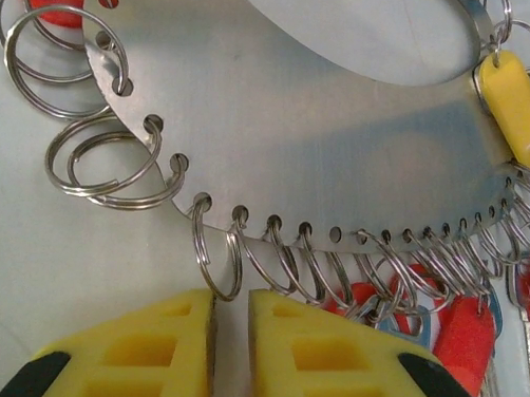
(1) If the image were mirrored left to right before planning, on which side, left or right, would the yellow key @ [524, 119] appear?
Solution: Left
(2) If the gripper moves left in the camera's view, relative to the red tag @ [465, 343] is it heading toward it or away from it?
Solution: Away from it
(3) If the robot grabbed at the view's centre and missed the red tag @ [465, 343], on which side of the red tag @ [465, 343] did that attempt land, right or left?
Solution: Left
